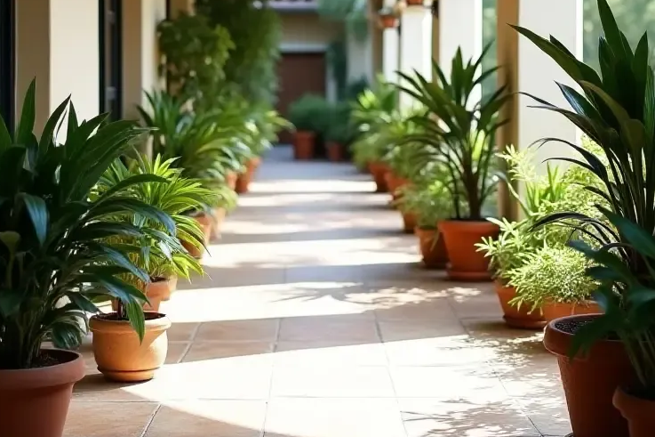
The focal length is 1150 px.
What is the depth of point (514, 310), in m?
5.16
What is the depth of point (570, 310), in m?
4.81
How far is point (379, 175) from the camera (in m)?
12.22
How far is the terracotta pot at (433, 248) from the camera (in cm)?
698.4
